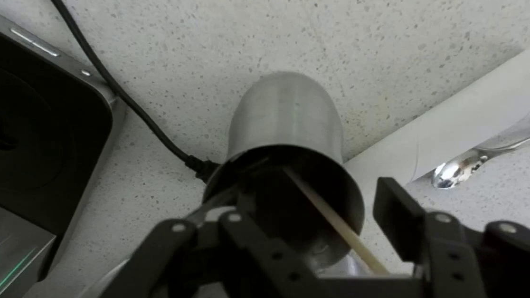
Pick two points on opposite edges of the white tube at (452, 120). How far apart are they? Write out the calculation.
Physical size ≈ 4.2 cm
Edges: (441, 103), (470, 149)
Size in pixels = sqrt((470 - 441)^2 + (149 - 103)^2) = 54 px
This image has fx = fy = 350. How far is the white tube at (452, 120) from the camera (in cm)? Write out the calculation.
Depth = focal length * physical size / size in pixels = 350 * 4.2 / 54 = 27.2 cm
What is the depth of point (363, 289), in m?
0.091
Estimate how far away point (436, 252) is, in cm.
9.7
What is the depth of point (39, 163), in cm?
32.1
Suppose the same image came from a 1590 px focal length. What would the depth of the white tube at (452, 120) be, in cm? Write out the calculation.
Depth = focal length * physical size / size in pixels = 1590 * 4.2 / 54 = 123.7 cm
